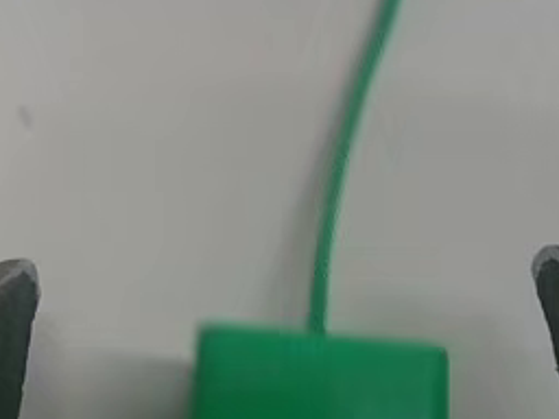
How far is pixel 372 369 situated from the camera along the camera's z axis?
3.62 inches

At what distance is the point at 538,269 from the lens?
0.339ft

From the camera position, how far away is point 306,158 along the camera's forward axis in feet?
0.444

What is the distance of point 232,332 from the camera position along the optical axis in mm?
92

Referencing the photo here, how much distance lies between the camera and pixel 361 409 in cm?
9.1
